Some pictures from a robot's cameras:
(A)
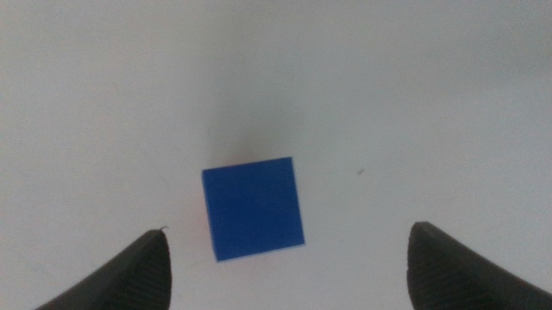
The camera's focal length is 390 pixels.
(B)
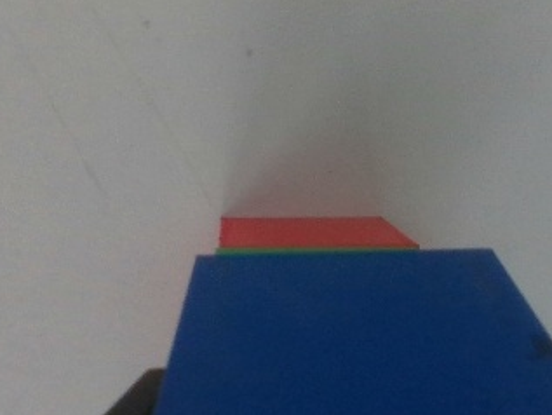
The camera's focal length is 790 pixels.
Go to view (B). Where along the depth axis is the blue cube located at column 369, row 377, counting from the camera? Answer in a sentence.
The blue cube located at column 369, row 377 sits about 0.104 m away.
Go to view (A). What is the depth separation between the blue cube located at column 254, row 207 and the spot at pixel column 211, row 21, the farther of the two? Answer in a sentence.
The gap is 0.138 m.
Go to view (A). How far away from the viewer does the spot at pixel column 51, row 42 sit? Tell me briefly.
Close to 0.324 m.
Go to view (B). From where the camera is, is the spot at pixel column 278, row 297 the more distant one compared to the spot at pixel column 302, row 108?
No.
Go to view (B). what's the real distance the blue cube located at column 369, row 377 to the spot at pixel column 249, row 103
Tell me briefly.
About 0.142 m, straight-line.
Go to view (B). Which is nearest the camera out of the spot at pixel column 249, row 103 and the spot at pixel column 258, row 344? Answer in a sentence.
The nearer one is the spot at pixel column 258, row 344.
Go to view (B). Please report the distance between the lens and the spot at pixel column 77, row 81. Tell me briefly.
Estimated at 0.230 m.
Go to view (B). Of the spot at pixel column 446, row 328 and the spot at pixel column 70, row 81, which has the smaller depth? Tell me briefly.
Looks like the spot at pixel column 446, row 328.
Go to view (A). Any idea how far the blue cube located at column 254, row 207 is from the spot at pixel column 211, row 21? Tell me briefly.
Around 0.207 m, point to point.
